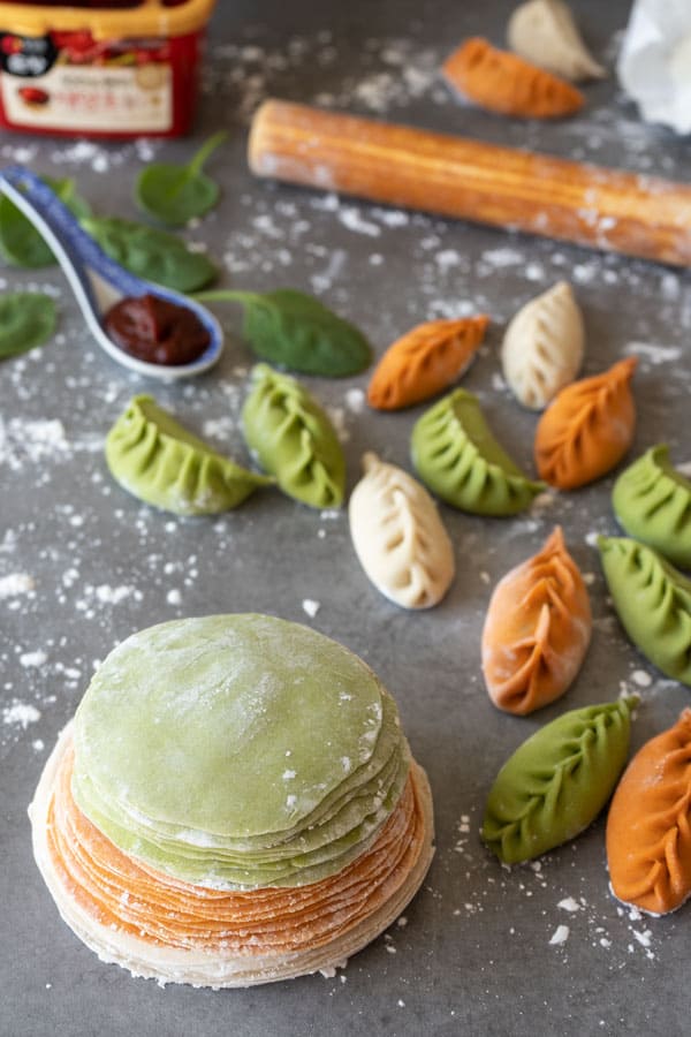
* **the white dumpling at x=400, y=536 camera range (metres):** 0.573
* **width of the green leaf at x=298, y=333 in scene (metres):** 0.029
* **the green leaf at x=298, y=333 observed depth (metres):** 0.644
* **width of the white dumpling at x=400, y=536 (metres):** 0.031
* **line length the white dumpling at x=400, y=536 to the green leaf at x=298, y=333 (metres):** 0.110
